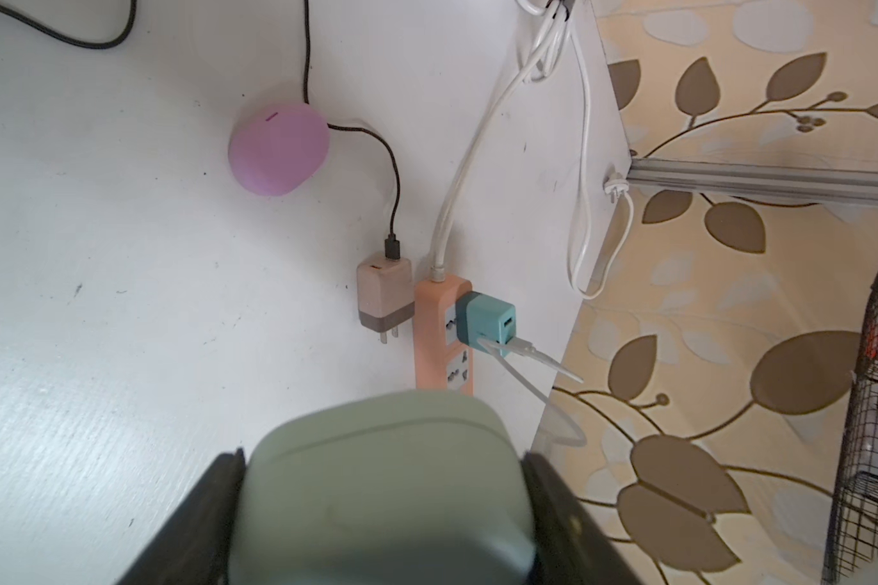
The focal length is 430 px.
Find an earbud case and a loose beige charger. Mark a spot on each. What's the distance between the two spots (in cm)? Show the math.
Earbud case: at (381, 514), depth ≈ 6.9 cm
Loose beige charger: at (384, 297), depth ≈ 31.5 cm
Difference across the image ≈ 0.3 cm
Depth difference = 31.5 - 6.9 = 24.6 cm
Total distance = √(difference across the image² + depth difference²) = √(0.3² + 24.6²) = 24.6 cm
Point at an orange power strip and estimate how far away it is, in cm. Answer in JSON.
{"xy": [439, 342], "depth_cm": 36.7}
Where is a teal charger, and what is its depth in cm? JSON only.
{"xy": [487, 319], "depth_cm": 35.0}
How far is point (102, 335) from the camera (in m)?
0.210
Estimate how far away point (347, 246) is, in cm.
31.4
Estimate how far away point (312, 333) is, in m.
0.304
